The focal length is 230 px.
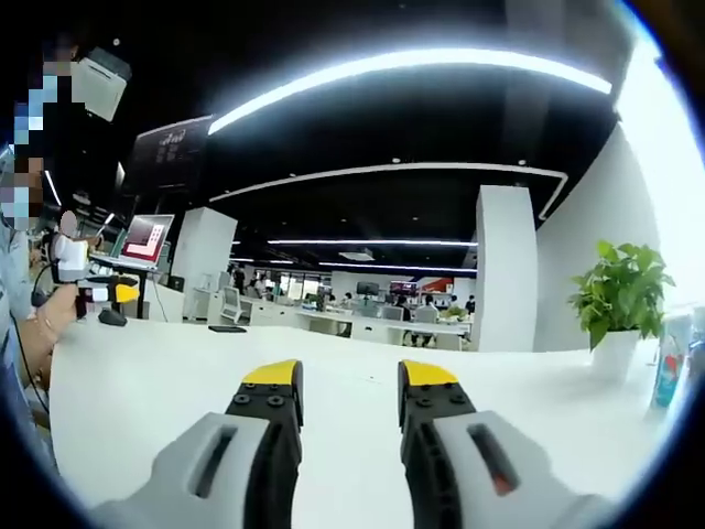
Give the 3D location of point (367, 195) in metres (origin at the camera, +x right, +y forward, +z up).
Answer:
(0.230, 3.383, 1.022)

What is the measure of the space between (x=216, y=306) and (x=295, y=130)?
289.5cm

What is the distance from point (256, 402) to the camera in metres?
0.066

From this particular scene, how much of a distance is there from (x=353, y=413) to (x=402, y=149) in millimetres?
2537

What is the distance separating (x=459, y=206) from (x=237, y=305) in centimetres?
364.7

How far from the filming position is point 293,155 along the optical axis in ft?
8.680

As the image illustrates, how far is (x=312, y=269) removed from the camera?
4.327 m

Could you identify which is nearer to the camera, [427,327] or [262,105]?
[262,105]

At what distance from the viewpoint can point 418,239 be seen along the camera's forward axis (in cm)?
436.6

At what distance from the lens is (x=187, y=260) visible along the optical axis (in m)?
3.804

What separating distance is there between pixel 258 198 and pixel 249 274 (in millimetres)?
1615

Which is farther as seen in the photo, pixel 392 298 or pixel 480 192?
pixel 392 298

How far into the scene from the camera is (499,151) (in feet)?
6.178

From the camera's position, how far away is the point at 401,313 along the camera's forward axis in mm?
4084

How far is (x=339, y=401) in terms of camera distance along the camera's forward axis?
13.64 inches

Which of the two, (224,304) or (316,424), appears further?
(224,304)

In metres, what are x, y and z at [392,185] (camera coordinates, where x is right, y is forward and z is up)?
(0.557, 3.029, 1.069)
